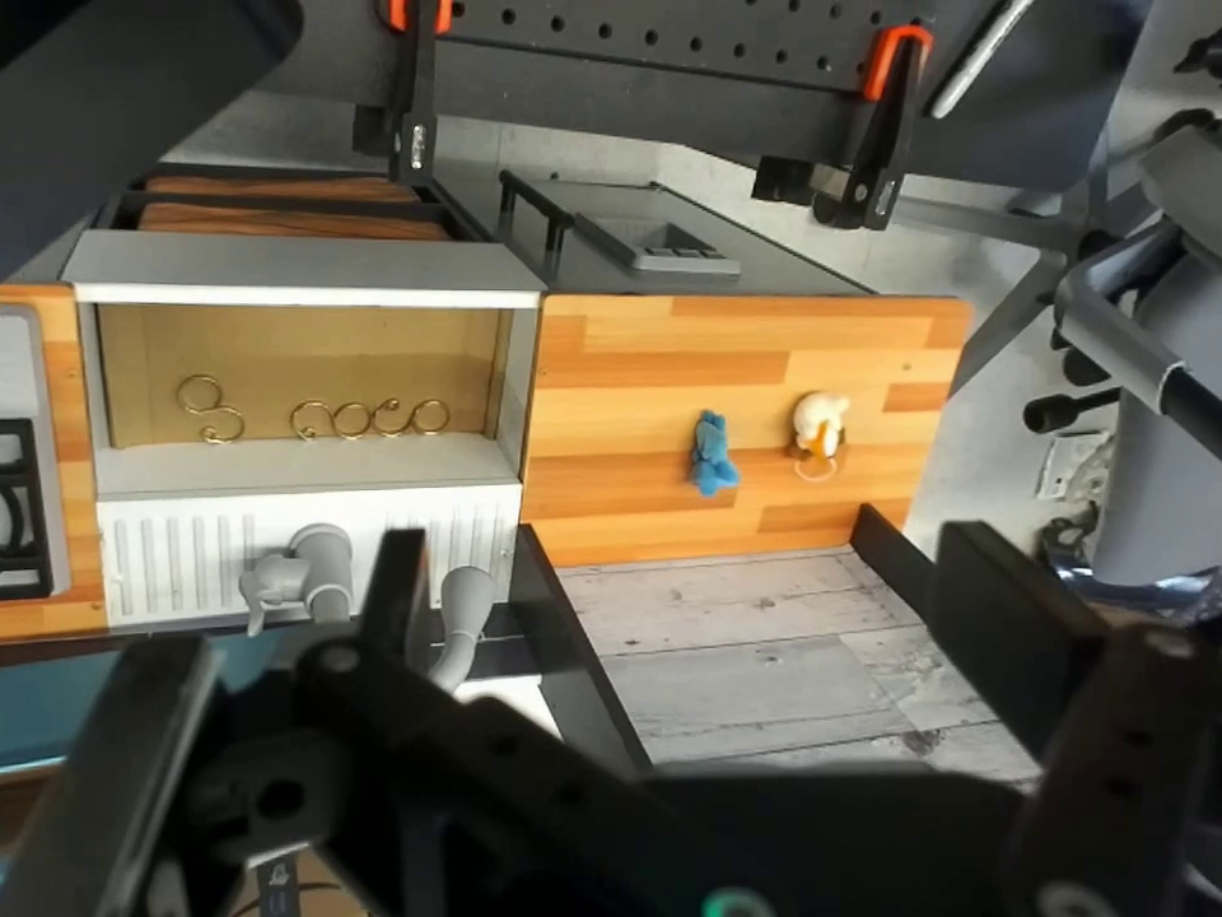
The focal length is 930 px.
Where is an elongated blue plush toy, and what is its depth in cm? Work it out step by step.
Pixel: (717, 475)
Opposite edges: (699, 419), (718, 490)
Size in pixels = sqrt((718 - 699)^2 + (490 - 419)^2) = 73 px
Actual size: about 6.4 cm
Depth = focal length * actual size / size in pixels = 930 * 6.4 / 73 = 81.5 cm
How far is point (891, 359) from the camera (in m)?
0.812
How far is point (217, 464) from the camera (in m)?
0.745
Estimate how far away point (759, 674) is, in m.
0.759
